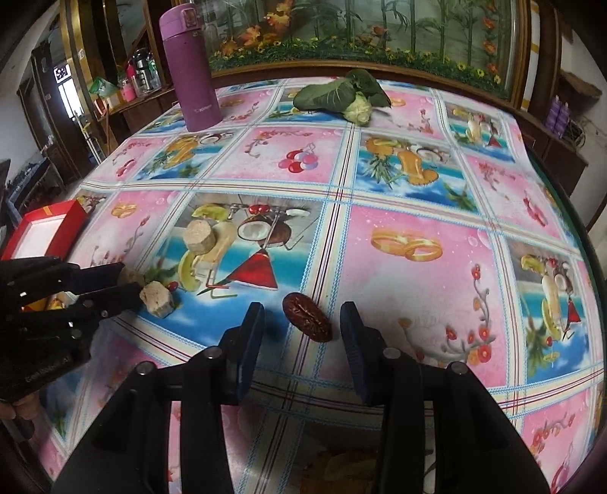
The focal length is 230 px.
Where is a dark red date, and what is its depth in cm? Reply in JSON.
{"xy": [307, 319], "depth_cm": 11.5}
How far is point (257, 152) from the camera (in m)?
0.247
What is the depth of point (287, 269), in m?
0.149
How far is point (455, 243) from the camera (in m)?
0.151
